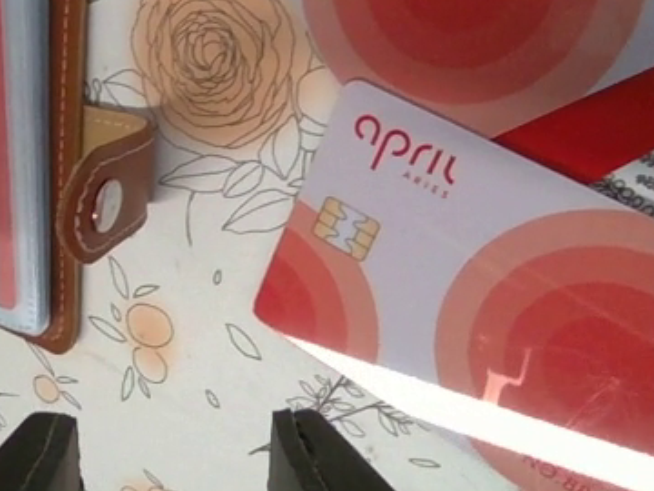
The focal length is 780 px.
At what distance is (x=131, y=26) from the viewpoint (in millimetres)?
154

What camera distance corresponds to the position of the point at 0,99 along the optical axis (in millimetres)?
156

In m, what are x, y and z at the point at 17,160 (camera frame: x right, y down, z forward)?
(-0.067, -0.018, 0.161)

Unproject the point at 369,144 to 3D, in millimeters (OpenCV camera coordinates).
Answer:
(7, -18, 142)

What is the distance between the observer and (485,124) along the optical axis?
0.443 ft

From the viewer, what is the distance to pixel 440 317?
0.15 metres

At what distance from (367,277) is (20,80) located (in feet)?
0.27

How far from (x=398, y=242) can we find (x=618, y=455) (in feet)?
0.16

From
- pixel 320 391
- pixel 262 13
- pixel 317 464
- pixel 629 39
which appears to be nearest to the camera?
pixel 317 464

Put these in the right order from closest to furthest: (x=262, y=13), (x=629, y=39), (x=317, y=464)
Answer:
1. (x=317, y=464)
2. (x=629, y=39)
3. (x=262, y=13)

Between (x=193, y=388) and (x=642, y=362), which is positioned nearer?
(x=642, y=362)

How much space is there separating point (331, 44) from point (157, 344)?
0.08 metres

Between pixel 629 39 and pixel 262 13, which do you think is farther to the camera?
pixel 262 13

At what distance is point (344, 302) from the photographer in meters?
0.15

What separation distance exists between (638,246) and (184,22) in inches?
3.49

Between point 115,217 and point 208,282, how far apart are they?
3.0 cm

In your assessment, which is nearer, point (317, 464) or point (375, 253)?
point (317, 464)

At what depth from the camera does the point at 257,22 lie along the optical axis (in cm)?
14.5

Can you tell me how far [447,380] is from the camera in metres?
0.15

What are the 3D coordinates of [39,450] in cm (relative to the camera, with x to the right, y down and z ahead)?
(-3.0, 2.1, 7.8)

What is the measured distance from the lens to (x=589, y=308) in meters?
0.14

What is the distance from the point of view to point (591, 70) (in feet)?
0.41

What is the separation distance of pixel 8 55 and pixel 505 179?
10.0 cm
